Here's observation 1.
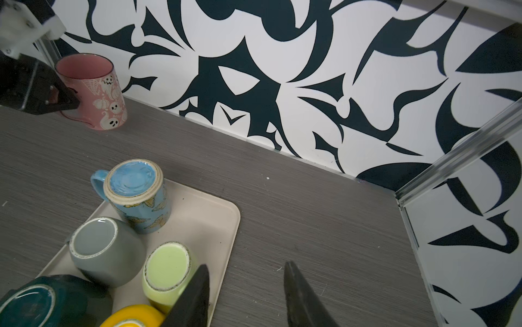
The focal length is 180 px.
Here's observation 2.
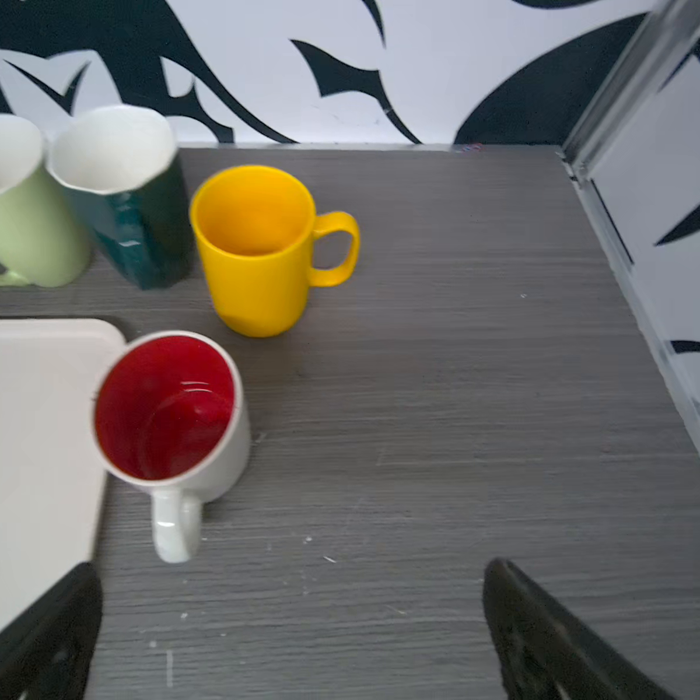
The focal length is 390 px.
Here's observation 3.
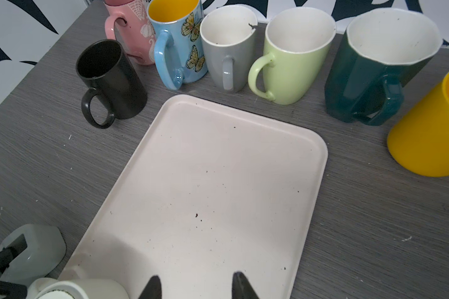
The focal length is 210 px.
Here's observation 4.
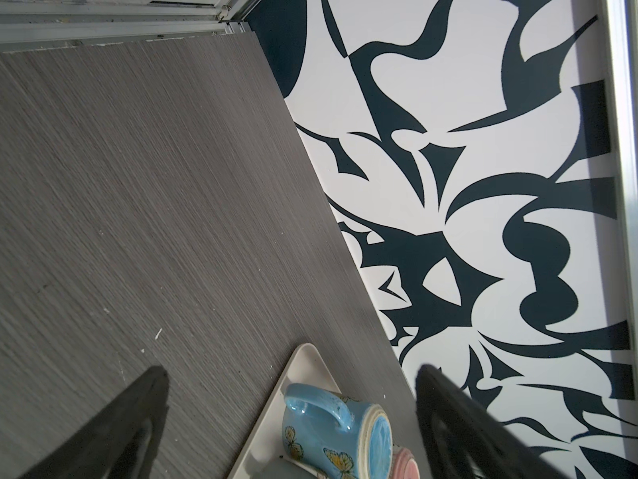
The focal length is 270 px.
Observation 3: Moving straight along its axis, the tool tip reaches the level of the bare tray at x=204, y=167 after 22.1 cm.
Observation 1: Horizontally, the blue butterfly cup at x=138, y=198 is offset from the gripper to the left.
